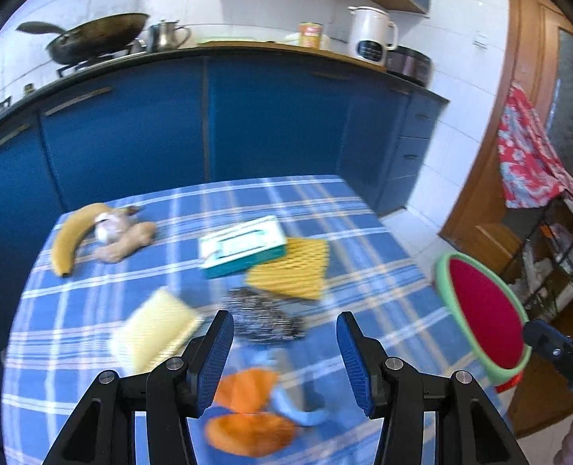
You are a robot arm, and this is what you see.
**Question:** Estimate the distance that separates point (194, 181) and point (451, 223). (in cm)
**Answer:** 138.2 cm

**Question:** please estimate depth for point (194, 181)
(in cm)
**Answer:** 58.0 cm

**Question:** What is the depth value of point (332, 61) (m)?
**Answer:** 0.570 m

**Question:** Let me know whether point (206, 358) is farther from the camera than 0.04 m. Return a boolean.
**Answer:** true

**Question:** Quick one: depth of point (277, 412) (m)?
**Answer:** 0.141 m

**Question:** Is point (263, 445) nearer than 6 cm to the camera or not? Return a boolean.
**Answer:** false

